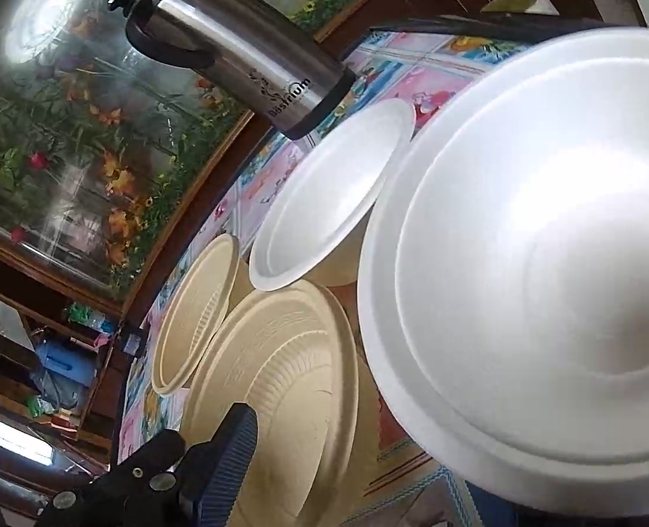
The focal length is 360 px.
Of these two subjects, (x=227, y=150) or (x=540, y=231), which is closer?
(x=540, y=231)

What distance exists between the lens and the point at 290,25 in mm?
375

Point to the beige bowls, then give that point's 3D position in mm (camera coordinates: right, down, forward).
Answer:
[282,399], at (-26, 81, 206)

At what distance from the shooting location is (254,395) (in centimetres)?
21.3

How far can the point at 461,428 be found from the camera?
0.068 metres

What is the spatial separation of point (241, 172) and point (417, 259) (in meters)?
0.543

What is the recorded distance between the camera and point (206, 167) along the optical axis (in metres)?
1.230

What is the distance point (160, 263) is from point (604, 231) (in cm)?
147.8

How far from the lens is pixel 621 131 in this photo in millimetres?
95

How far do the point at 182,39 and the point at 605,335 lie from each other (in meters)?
0.457

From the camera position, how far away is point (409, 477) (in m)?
0.121

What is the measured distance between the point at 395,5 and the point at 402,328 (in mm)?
1300

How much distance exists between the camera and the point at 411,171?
131 mm

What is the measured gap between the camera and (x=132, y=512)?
0.196ft

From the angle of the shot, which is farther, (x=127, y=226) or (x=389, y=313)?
(x=127, y=226)

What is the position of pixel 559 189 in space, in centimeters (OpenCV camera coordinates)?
(9.1, -3.2, 11.9)

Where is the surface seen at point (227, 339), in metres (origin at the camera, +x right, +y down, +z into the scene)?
(-0.058, 0.044, 0.208)

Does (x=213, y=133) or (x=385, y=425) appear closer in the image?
(x=385, y=425)
